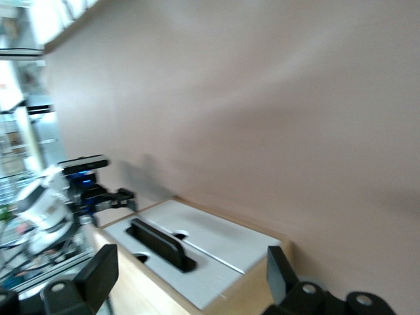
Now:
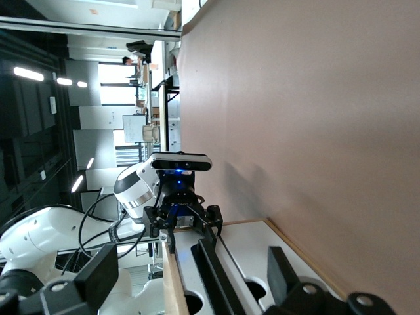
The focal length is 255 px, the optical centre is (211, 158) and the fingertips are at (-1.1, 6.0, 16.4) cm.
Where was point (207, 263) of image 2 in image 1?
[144, 231]
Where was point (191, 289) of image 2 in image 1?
[136, 251]
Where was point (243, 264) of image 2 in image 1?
[167, 226]
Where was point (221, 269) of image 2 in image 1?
[155, 229]
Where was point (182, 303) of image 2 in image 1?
[134, 259]
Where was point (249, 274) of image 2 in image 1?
[174, 229]
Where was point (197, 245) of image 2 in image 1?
[130, 226]
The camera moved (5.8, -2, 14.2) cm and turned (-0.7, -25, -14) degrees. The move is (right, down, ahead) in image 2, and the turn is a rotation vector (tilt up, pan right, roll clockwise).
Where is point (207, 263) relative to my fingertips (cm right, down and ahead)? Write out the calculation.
In image 1: (144, 231)
Lens distortion: small
With the camera's turn undone = (144, 231) rotated by (0.7, 25, 14) degrees = (241, 221)
Shift in y = 221 − 263 = -42 px
Pixels from centre = 221 − 158 = 63 px
Depth = (focal length × move down − pixels from centre × move ahead) / shift = (255 × (-2) − 63 × 14.2) / (-42) = (-510 − 894.6) / (-42) = -1404.6 / (-42) = 33.4 cm
Right of the camera = (x − centre x) × depth / focal length = (207 − 211) × 33.4 / 255 = -0.5 cm
Down from the camera = (y − centre y) × depth / focal length = (263 − 158) × 33.4 / 255 = 13.8 cm
From the fingertips = (right, down, depth) − fingertips = (-0.5, 13.8, 33.4) − (-1.1, 6.0, 16.4) = (0.6, 7.8, 17.0) cm
Between the fingers? no
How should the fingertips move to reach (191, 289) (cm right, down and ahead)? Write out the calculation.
In image 1: (136, 251)
Lens distortion: small
With the camera's turn undone = (136, 251) rotated by (0.7, 25, 14) degrees = (230, 237)
Shift in y = 237 − 289 = -52 px
Pixels from centre = 237 − 158 = 79 px
Depth = (focal length × move down − pixels from centre × move ahead) / shift = (255 × (-2) − 79 × 14.2) / (-52) = (-510 − 1121.8) / (-52) = -1631.8 / (-52) = 31.4 cm
Right of the camera = (x − centre x) × depth / focal length = (191 − 211) × 31.4 / 255 = -2.5 cm
Down from the camera = (y − centre y) × depth / focal length = (289 − 158) × 31.4 / 255 = 16.1 cm
From the fingertips = (right, down, depth) − fingertips = (-2.5, 16.1, 31.4) − (-1.1, 6.0, 16.4) = (-1.4, 10.1, 15.0) cm
Between the fingers? no
